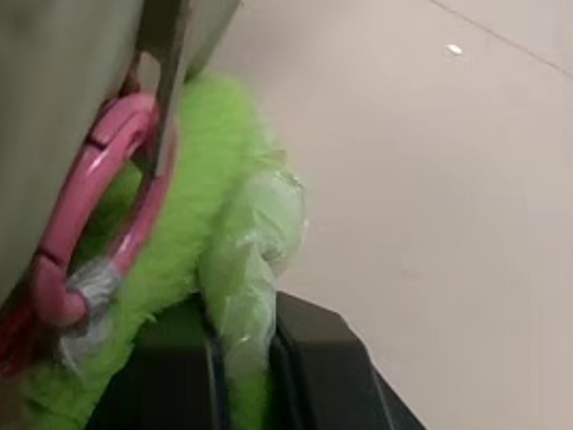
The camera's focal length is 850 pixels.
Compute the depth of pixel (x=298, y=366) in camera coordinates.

About 0.075m

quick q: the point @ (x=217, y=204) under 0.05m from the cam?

No

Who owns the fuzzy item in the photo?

The photo can't tell us that.

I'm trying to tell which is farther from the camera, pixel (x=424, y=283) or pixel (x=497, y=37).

Pixel (x=497, y=37)

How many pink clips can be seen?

Just one.

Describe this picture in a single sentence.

A pink carabiner-style clip hangs beside fuzzy bright green material and some clear plastic, with black gripper fingers at the bottom and a plain beige surface behind.

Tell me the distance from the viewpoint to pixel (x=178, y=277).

About 0.084m

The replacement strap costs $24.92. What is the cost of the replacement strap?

$24.92

